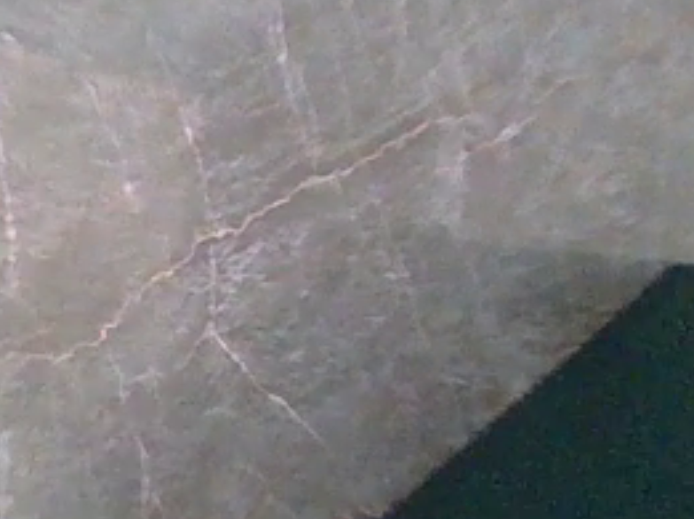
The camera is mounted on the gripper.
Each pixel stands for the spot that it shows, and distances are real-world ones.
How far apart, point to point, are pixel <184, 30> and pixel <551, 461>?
0.086m

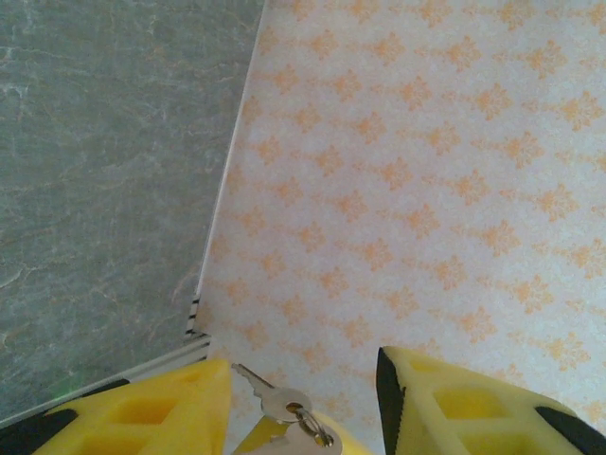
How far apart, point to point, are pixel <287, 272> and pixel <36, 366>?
0.406m

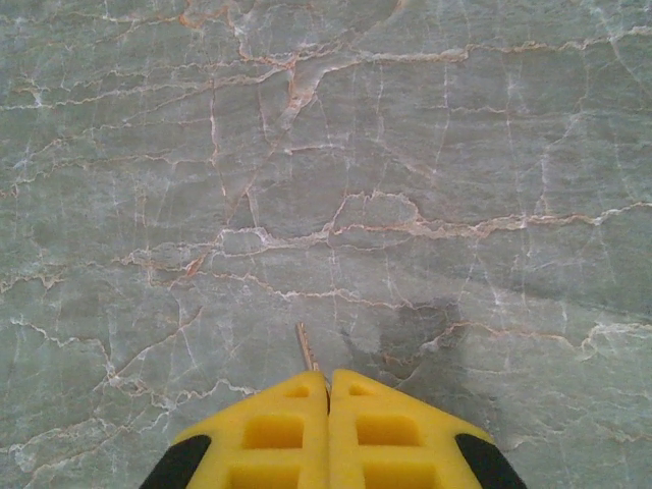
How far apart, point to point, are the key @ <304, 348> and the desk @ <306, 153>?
0.076m

